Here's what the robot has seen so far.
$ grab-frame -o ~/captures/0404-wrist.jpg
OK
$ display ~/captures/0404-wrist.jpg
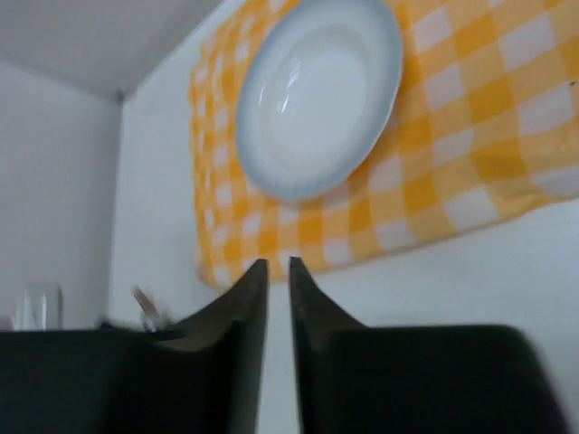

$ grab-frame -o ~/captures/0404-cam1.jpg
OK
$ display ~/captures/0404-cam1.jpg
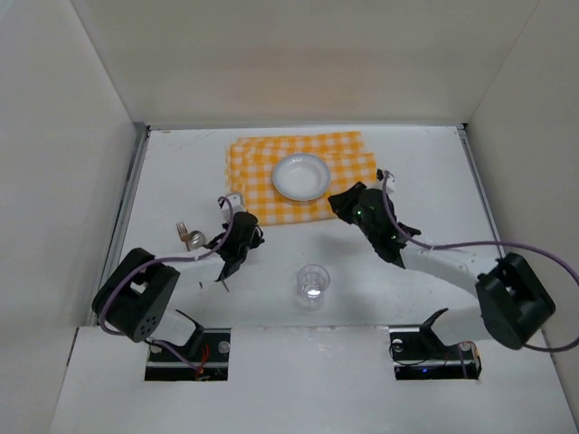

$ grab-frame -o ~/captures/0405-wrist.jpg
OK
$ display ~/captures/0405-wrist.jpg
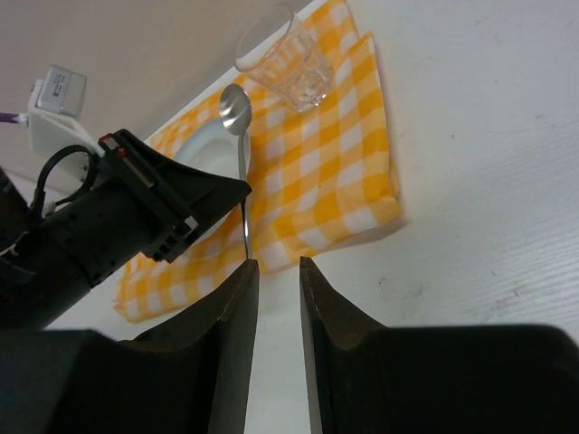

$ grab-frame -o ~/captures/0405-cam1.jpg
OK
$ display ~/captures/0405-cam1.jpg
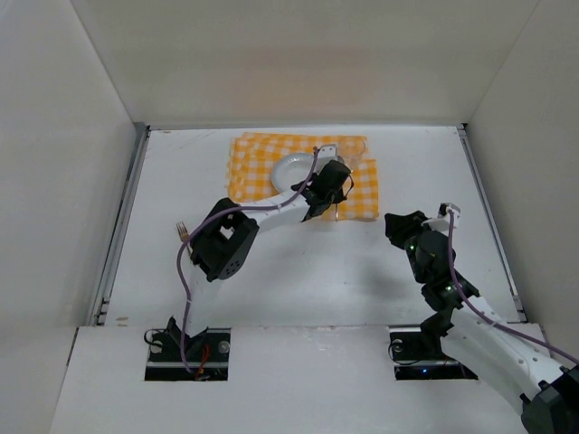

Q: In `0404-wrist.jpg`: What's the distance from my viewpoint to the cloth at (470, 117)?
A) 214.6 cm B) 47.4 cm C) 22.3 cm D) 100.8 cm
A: C)
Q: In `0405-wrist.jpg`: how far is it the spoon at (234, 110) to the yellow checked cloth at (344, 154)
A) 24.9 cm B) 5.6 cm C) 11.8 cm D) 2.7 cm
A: C)
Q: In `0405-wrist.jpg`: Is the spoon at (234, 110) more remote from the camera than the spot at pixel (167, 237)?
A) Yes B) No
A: A)
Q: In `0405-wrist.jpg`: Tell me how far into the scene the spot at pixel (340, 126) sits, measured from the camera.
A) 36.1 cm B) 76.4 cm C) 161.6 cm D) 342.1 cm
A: A)
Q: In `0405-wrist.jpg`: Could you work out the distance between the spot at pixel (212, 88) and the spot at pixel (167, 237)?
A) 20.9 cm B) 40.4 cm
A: B)
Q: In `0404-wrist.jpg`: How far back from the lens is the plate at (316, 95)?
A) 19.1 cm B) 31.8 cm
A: B)
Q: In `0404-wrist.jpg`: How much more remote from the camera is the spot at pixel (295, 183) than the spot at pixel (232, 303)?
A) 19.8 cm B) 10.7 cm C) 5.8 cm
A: A)
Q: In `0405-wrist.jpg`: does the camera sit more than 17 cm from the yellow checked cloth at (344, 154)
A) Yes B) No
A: A)
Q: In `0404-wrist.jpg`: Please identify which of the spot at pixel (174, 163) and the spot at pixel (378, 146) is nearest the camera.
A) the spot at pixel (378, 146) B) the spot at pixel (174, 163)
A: A)
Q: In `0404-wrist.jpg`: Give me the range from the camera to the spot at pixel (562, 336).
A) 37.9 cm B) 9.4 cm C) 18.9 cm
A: C)
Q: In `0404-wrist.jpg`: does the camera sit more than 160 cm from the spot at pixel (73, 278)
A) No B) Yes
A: A)
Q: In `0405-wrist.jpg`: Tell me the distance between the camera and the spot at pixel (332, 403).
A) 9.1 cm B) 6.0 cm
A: B)
